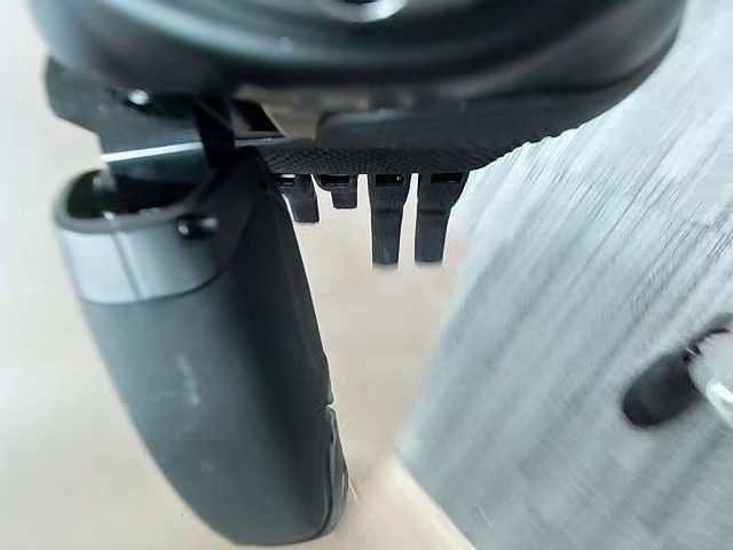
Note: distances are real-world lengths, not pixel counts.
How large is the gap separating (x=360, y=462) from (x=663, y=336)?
1.590 feet

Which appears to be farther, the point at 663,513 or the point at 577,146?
the point at 577,146

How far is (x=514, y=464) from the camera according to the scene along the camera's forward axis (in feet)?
1.88

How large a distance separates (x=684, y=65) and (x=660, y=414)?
0.52 meters

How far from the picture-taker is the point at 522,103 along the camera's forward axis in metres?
0.05

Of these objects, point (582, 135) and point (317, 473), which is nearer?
point (317, 473)

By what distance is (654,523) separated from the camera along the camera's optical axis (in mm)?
460

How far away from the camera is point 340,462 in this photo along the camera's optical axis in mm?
100

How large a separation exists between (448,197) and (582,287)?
0.54 metres

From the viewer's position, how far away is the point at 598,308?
53.7cm

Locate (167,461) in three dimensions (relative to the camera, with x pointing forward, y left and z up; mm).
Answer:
(61, 36, -32)

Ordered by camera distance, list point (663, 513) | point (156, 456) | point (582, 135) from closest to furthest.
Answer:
point (156, 456)
point (663, 513)
point (582, 135)

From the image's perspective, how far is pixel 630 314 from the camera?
513 millimetres

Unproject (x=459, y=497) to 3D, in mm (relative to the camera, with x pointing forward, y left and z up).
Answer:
(614, -156, -391)

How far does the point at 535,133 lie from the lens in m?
0.06

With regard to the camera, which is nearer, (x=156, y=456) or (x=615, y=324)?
(x=156, y=456)

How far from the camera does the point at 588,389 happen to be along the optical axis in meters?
0.53

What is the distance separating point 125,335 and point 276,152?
0.135 feet

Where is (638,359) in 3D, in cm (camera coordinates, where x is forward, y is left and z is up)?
(50.0, -38.6, -11.8)

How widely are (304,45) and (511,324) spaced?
631 millimetres

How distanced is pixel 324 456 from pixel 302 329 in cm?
3.4

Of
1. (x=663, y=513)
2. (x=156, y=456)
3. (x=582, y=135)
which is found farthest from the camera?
(x=582, y=135)

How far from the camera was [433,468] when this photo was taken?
0.65 meters
